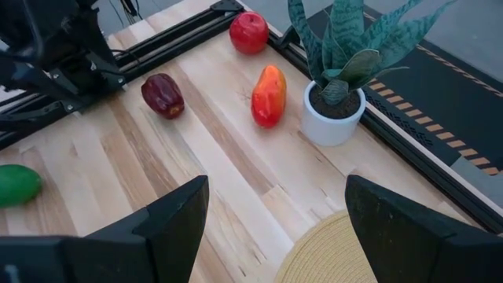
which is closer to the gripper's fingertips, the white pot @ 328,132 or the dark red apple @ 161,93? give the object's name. the white pot
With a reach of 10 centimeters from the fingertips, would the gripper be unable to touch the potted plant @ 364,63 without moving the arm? yes
